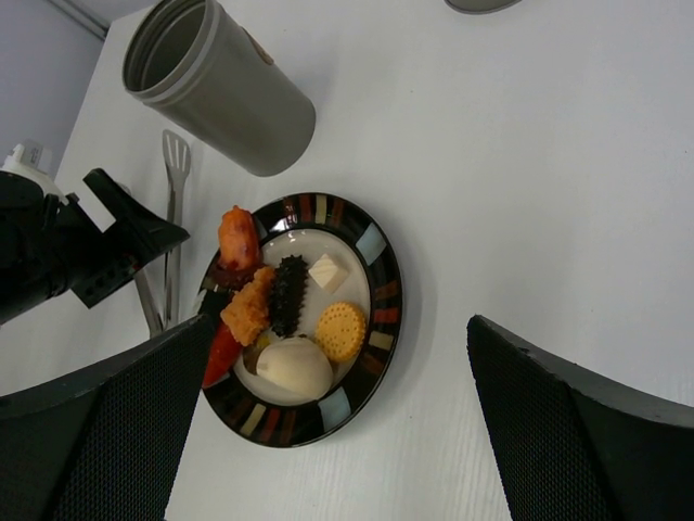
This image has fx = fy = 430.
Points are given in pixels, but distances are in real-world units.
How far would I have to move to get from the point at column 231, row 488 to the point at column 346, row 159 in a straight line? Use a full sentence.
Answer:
Measured point to point, the point at column 231, row 488 and the point at column 346, row 159 are 0.33 m apart.
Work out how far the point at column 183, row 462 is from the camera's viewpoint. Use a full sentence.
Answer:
The range from the camera to the point at column 183, row 462 is 0.41 m.
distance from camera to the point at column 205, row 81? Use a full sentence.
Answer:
Seen from the camera, the point at column 205, row 81 lies at a depth of 0.35 m.
